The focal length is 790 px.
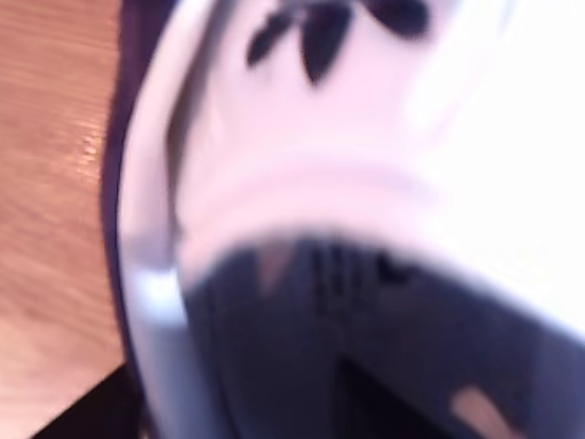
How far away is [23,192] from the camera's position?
0.600 feet

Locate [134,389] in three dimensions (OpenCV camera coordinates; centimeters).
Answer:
(-2.3, 2.5, 11.6)

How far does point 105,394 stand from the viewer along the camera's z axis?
0.369 feet

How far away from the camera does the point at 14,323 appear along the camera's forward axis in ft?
0.626

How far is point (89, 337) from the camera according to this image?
0.190 meters

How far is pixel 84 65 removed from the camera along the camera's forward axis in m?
0.175

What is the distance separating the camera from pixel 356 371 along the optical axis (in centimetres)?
12.2

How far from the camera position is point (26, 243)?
186 mm

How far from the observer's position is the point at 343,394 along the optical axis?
0.120m

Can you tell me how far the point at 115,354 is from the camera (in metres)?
0.190
